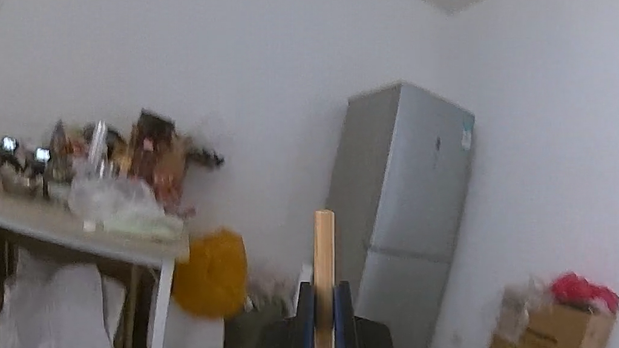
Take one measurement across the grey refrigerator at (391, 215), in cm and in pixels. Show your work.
True size: about 84.5 cm
Opposite edges: (325, 201), (458, 231)
Size in pixels = sqrt((458 - 325)^2 + (231 - 201)^2) = 136 px
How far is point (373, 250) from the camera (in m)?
1.889
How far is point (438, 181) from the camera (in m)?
2.030
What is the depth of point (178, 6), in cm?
195.7
